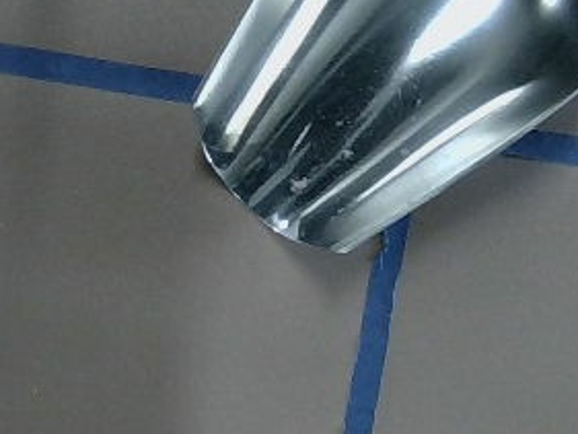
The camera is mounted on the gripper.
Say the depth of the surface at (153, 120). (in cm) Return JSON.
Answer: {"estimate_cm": 32.2}
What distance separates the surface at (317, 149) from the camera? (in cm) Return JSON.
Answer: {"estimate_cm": 31.0}
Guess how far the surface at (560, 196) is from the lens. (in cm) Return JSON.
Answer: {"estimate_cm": 32.1}
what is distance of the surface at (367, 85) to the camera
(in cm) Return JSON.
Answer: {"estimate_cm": 30.5}
